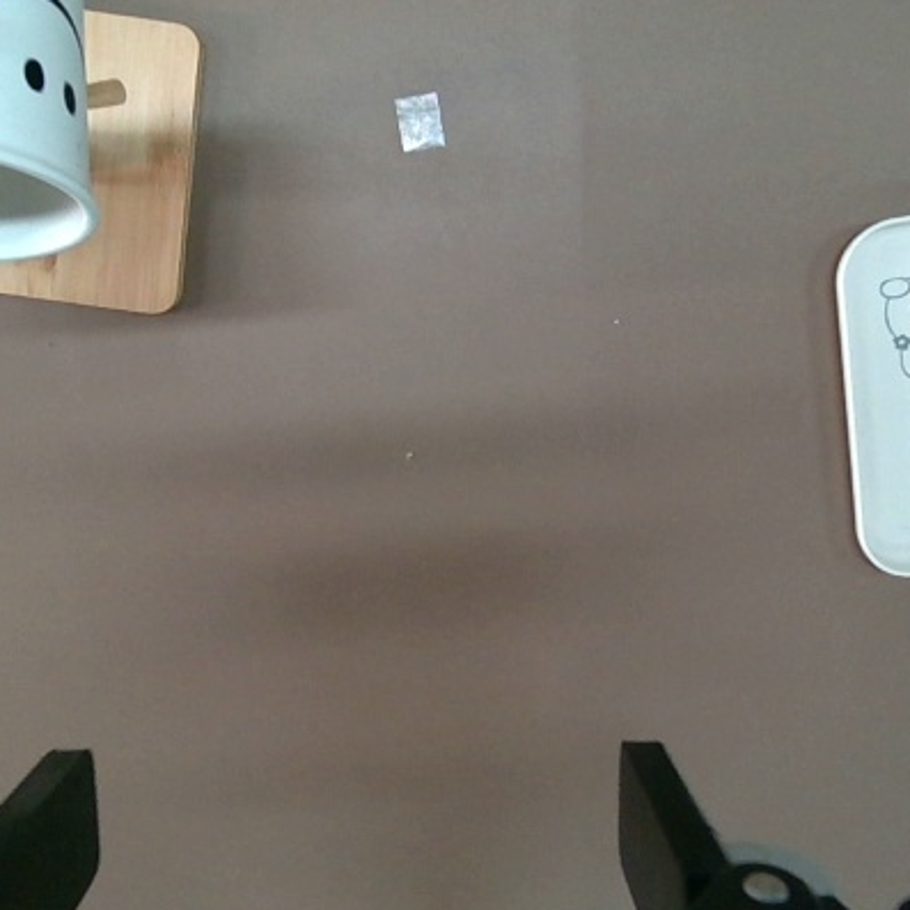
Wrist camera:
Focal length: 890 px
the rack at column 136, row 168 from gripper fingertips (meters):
0.42
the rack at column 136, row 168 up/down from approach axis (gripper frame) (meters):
up: 0.18
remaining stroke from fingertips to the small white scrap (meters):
0.36
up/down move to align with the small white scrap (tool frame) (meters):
up: 0.20
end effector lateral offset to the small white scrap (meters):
right: 0.01
